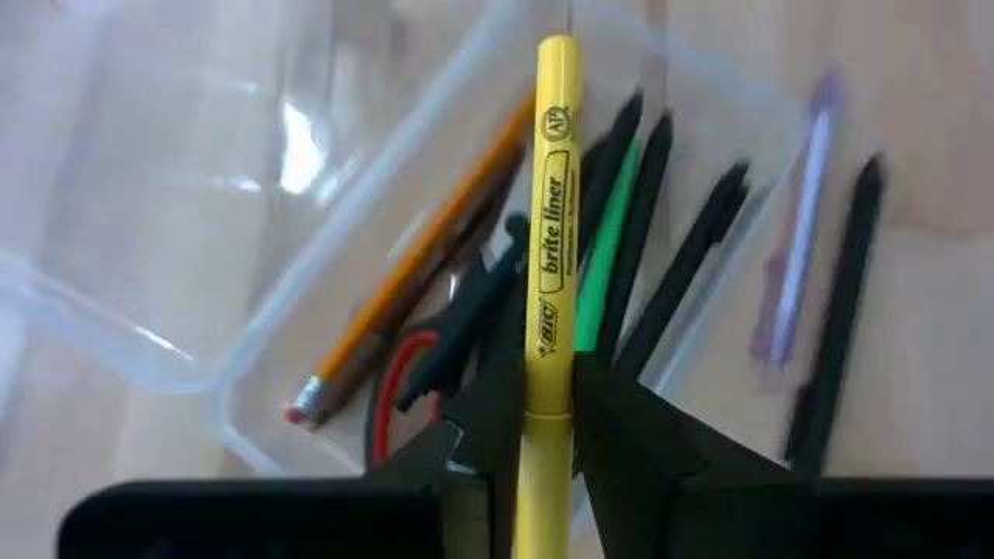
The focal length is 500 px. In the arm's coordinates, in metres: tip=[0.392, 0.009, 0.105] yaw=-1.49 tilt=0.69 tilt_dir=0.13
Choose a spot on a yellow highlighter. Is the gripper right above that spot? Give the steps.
Yellow highlighter: at (547, 233)
Where the gripper would land: (547, 372)
Gap right in the picture ≈ 0.000 m
Gap up in the picture ≈ 0.024 m
Picture right, in the arm's axes = (cos(yaw), sin(yaw)) = (cos(-1.49), sin(-1.49)) = (0.081, -0.997)
Picture up, in the arm's axes = (-sin(yaw), cos(yaw)) = (0.997, 0.081)
Move = gap right * picture right + gap up * picture up = 0.000 * (0.081, -0.997) + 0.024 * (0.997, 0.081) = (0.024, 0.002) m
New position = tip + move = (0.392, 0.009) + (0.024, 0.002) = (0.416, 0.011) m
Length of the move = sqrt(0.024^2 + 0.002^2) = 0.024 m
Lined up (within 0.02 m)? 0.024 >= 0.02, so no
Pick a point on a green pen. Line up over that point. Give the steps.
Green pen: at (600, 270)
Where the gripper would land: (547, 372)
Gap right in the picture ≈ 0.027 m
Gap up in the picture ≈ 0.057 m
Picture right, in the arm's axes = (cos(yaw), sin(yaw)) = (cos(-1.49), sin(-1.49)) = (0.081, -0.997)
Picture up, in the arm's axes = (-sin(yaw), cos(yaw)) = (0.997, 0.081)
Move = gap right * picture right + gap up * picture up = 0.027 * (0.081, -0.997) + 0.057 * (0.997, 0.081) = (0.059, -0.022) m
New position = tip + move = (0.392, 0.009) + (0.059, -0.022) = (0.451, -0.013) m
Length of the move = sqrt(0.059^2 + (-0.022)^2) = 0.063 m
Lined up already (within 0.02 m)? 0.063 >= 0.02, so no
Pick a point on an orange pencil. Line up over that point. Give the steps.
Orange pencil: at (401, 274)
Where the gripper would land: (547, 372)
Gap right in the picture ≈ -0.059 m
Gap up in the picture ≈ 0.061 m
Picture right, in the arm's axes = (cos(yaw), sin(yaw)) = (cos(-1.49), sin(-1.49)) = (0.081, -0.997)
Picture up, in the arm's axes = (-sin(yaw), cos(yaw)) = (0.997, 0.081)
Move = gap right * picture right + gap up * picture up = -0.059 * (0.081, -0.997) + 0.061 * (0.997, 0.081) = (0.056, 0.064) m
New position = tip + move = (0.392, 0.009) + (0.056, 0.064) = (0.448, 0.073) m
Length of the move = sqrt(0.056^2 + 0.064^2) = 0.085 m
Lined up already (within 0.02 m)? 0.085 >= 0.02, so no
